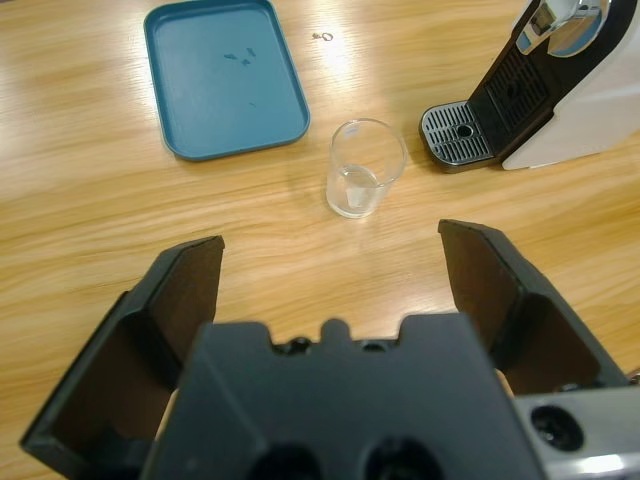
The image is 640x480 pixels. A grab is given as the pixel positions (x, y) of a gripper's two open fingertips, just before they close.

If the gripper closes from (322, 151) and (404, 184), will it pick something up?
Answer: Yes

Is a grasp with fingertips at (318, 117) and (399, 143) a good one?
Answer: No

